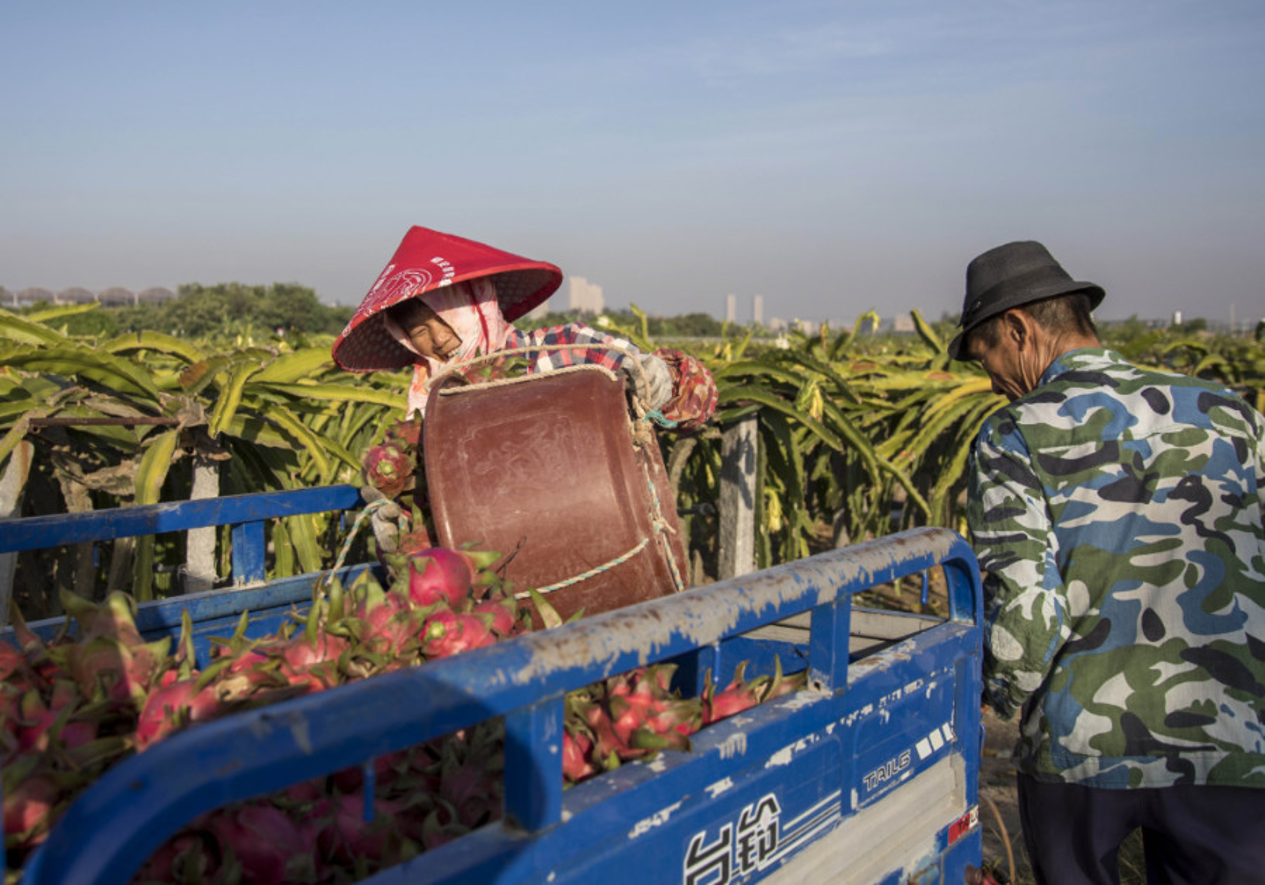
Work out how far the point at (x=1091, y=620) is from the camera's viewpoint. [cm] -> 179
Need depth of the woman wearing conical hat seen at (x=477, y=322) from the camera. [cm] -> 225
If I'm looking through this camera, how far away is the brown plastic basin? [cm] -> 176
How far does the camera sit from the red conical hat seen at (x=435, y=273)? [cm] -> 214
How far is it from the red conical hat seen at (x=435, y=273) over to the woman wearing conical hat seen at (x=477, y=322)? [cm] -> 15
